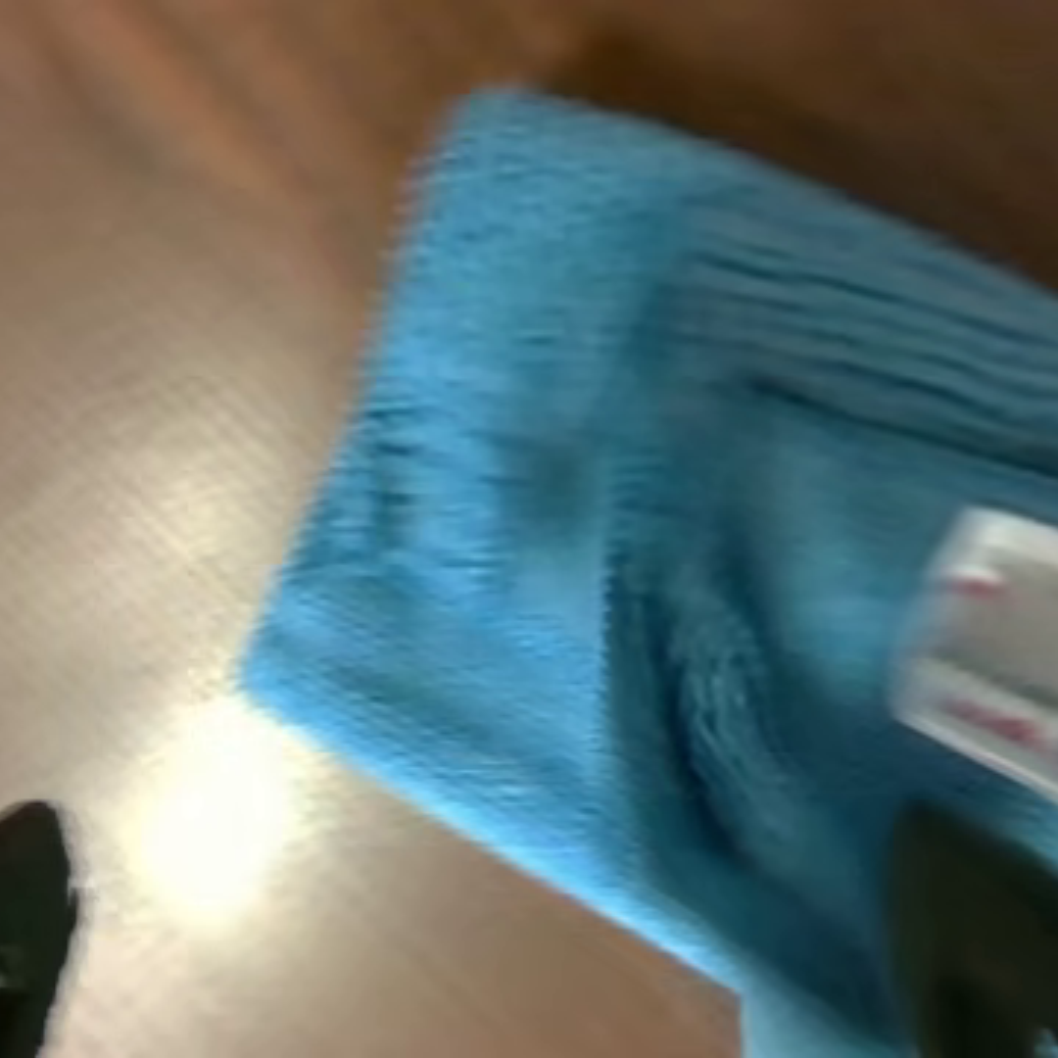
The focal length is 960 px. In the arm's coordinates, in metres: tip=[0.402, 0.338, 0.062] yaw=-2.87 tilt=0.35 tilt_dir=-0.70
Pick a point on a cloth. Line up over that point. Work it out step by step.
Cloth: pixel (715, 383)
Spot straight below the gripper: (530, 711)
Offset right in the image ≈ 0.025 m
Offset up in the image ≈ 0.048 m
Image right, in the arm's axes = (cos(yaw), sin(yaw)) = (cos(-2.87), sin(-2.87)) = (-0.963, -0.268)
Image up, in the arm's axes = (-sin(yaw), cos(yaw)) = (0.268, -0.963)
Move = offset right × image right + offset up × image up = 0.025 × (-0.963, -0.268) + 0.048 × (0.268, -0.963) = (-0.011, -0.053) m
Goal = tip + move = (0.402, 0.338) + (-0.011, -0.053) = (0.391, 0.285) m
Length of the move = √((-0.011)² + (-0.053)²) = 0.054 m
Lined up to begin with (within 0.02 m)? 0.054 ≥ 0.02, so no
